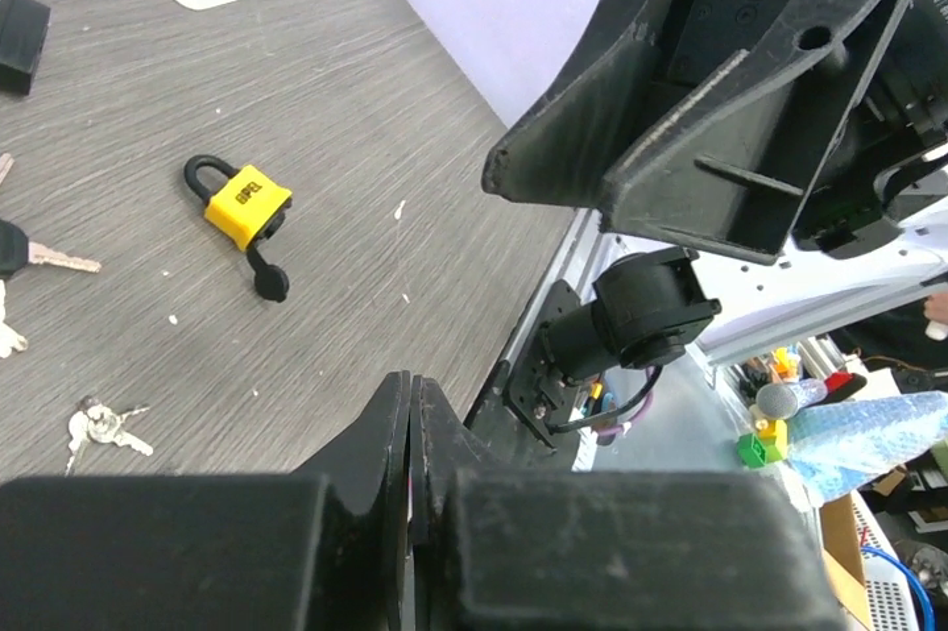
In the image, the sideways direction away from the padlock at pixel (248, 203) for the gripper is right.
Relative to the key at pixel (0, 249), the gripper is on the right.
